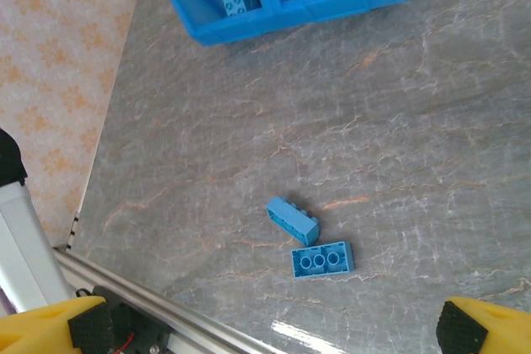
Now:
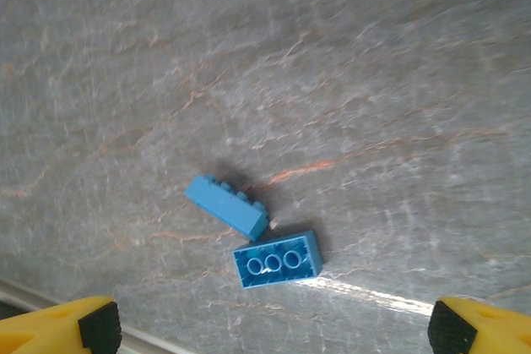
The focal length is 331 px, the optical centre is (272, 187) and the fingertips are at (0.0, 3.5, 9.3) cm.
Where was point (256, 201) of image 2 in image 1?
[313, 216]
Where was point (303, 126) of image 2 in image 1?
[351, 172]
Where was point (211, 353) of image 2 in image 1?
[259, 338]
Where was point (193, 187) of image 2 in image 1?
[272, 203]
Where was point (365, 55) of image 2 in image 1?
[395, 131]
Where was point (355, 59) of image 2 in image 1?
[389, 133]
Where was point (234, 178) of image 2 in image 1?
[299, 204]
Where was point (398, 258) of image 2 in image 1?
[409, 267]
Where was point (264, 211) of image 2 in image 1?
[318, 224]
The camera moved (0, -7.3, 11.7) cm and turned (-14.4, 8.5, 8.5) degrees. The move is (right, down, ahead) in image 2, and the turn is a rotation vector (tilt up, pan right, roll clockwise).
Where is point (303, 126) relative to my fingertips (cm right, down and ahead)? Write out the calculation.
Same point in image 1: (351, 172)
Lens distortion: small
Corrected for the turn = (351, 172) rotated by (14.4, -8.5, -8.5) degrees = (294, 79)
Disparity in y = 79 - 126 = -47 px
Pixels from centre = 79 - 187 = -108 px
Depth = (focal length * move down - pixels from centre * move ahead) / disparity = (331 * (-7.3) - (-108) * 11.7) / (-47) = (-2416.3 - (-1263.6)) / (-47) = -1152.7 / (-47) = 24.5 cm
Right of the camera = (x - centre x) * depth / focal length = (303 - 272) * 24.5 / 331 = 2.3 cm
Down from the camera = (y - centre y) * depth / focal length = (126 - 187) * 24.5 / 331 = -4.5 cm
Offset = (right, down, depth) - fingertips = (2.3, -4.5, 24.5) - (0.0, 3.5, 9.3) = (2.3, -8.0, 15.2) cm
Is that point where the fingertips would close? no
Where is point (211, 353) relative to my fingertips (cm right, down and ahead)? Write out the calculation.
Same point in image 1: (259, 338)
Lens distortion: small
Corrected for the turn = (259, 338) rotated by (14.4, -8.5, -8.5) degrees = (227, 251)
Disparity in y = 251 - 353 = -102 px
Pixels from centre = 251 - 187 = 64 px
Depth = (focal length * move down - pixels from centre * move ahead) / disparity = (331 * (-7.3) - 64 * 11.7) / (-102) = (-2416.3 - 748.8) / (-102) = -3165.1 / (-102) = 31.0 cm
Right of the camera = (x - centre x) * depth / focal length = (211 - 272) * 31.0 / 331 = -5.7 cm
Down from the camera = (y - centre y) * depth / focal length = (353 - 187) * 31.0 / 331 = 15.5 cm
Offset = (right, down, depth) - fingertips = (-5.7, 15.5, 31.0) - (0.0, 3.5, 9.3) = (-5.7, 12.0, 21.7) cm
Is that point where the fingertips would close? no
